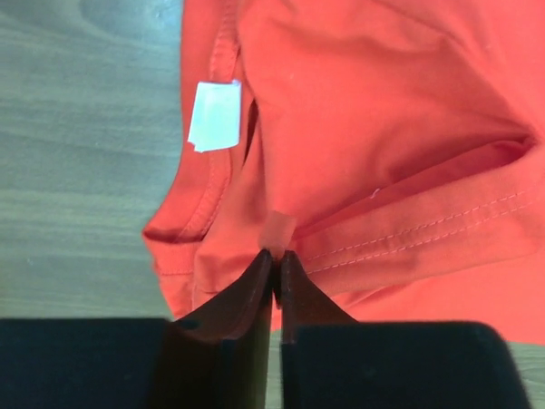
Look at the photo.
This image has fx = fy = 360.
What left-right shift would put the TCP in line with the orange cloth at x=412, y=119, in cm? No need to be exact. Answer in JSON. Count right as positive. Answer: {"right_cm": 6}
Report fingertip-to-small white rectangular label range. In cm, please. No need to be exact. Answer in JSON. Answer: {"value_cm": 6}
In the direction the gripper is pointing, how far off is the orange cloth at x=412, y=119, in cm? No need to be exact. Answer in JSON. Answer: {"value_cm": 6}
